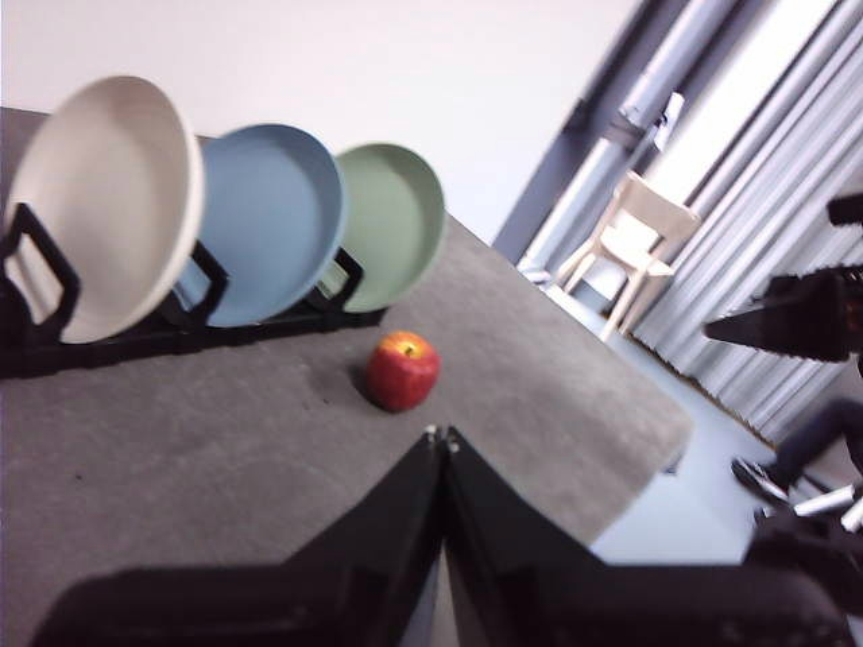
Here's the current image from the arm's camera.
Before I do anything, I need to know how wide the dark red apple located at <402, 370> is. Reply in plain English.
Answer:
About 6.6 cm, judging by the image.
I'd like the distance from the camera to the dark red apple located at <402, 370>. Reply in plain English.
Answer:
57.0 cm, roughly.
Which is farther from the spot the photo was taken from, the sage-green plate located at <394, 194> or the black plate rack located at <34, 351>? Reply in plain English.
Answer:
The sage-green plate is further.
